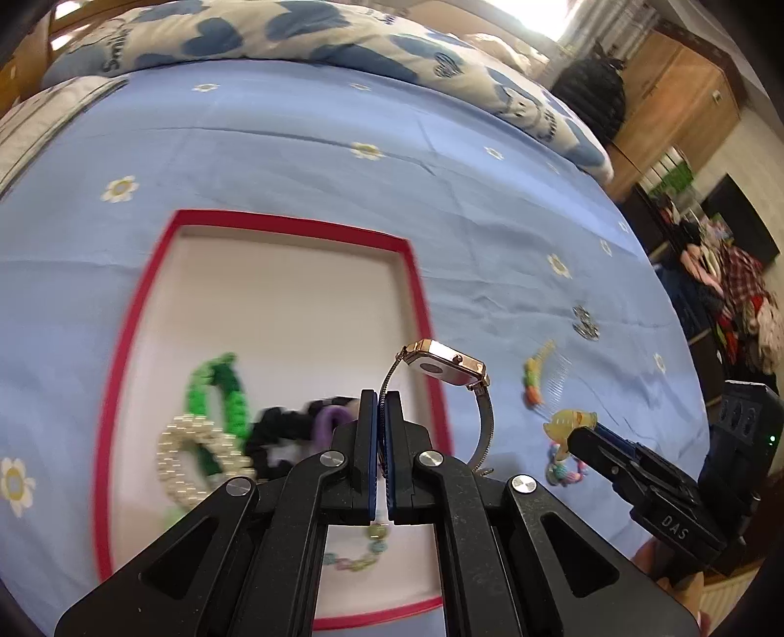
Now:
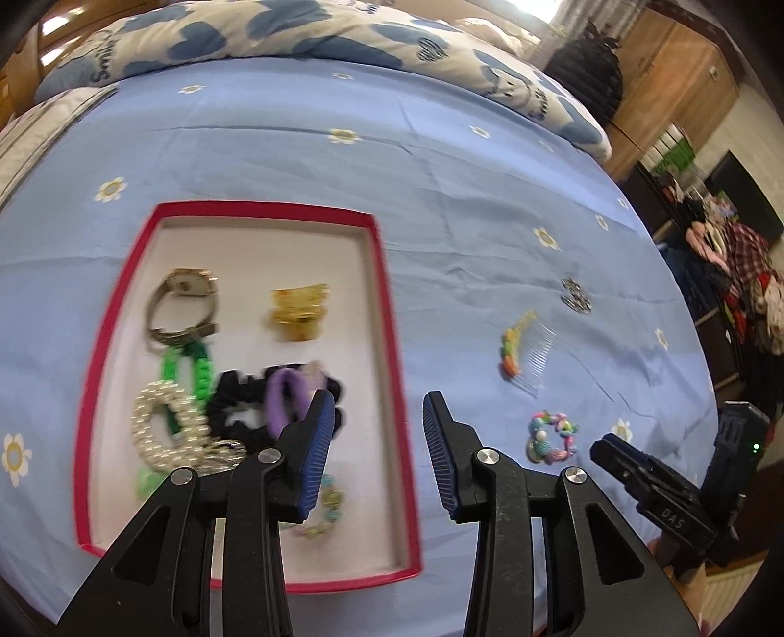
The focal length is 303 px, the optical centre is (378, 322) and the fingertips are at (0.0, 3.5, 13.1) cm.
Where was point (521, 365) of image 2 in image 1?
[542, 394]
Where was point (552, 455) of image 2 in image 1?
[568, 478]
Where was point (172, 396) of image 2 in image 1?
[208, 435]
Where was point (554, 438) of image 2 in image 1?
[570, 462]
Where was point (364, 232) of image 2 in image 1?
[397, 257]
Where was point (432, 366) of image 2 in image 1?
[466, 398]
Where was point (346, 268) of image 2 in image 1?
[379, 294]
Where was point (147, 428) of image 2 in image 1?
[177, 466]
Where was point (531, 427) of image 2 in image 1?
[550, 452]
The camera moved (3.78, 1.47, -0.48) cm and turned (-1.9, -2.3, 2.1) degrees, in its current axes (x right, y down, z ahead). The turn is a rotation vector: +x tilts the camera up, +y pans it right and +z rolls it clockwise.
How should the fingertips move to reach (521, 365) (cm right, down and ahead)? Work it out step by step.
Match in image 1: (542, 394)
Lens distortion: too large to triangulate
Depth ≈ 26.0 cm
Right of the camera ≈ 13.4 cm
Down from the camera ≈ 4.0 cm
From the fingertips = (right, down, depth) - fingertips = (13.4, 4.0, 26.0) - (0.0, 3.5, 13.1) = (13.4, 0.5, 12.9) cm
Between the fingers? no
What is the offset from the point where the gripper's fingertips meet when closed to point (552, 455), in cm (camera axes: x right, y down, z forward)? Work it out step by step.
Match in image 1: (568, 478)
Lens distortion: too large to triangulate
Depth ≈ 21.4 cm
Right of the camera ≈ 15.3 cm
Down from the camera ≈ 11.6 cm
From the fingertips = (right, down, depth) - fingertips = (15.3, 11.6, 21.4) - (0.0, 3.5, 13.1) = (15.3, 8.1, 8.3) cm
Between the fingers? no
